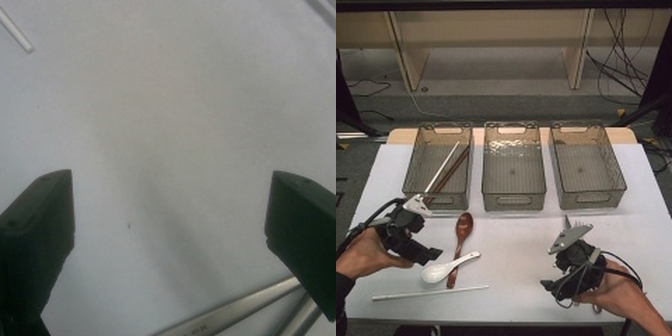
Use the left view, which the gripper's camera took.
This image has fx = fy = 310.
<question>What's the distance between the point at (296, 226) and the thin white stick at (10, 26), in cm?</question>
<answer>20.2 cm</answer>
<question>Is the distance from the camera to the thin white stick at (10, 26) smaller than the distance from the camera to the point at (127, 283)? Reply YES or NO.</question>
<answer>NO</answer>
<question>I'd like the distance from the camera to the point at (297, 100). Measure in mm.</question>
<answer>192 mm</answer>
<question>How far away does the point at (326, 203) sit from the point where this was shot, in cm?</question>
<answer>8.0 cm</answer>
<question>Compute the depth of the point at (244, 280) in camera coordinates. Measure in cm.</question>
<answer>16.3 cm</answer>
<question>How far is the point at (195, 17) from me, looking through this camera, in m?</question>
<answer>0.200 m</answer>
